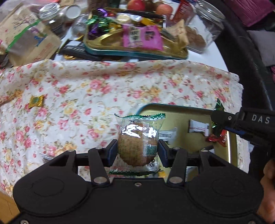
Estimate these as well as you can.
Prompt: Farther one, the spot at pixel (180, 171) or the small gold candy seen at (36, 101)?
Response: The small gold candy seen at (36, 101)

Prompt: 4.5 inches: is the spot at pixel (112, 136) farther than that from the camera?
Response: Yep

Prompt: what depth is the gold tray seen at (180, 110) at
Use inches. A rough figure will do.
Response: 12 inches

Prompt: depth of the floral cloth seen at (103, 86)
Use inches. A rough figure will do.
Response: 12 inches

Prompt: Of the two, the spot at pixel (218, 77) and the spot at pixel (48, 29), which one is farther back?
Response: The spot at pixel (218, 77)

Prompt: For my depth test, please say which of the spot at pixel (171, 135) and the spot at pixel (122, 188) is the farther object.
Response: The spot at pixel (171, 135)

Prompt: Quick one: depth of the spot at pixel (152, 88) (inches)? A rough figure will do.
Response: 12 inches

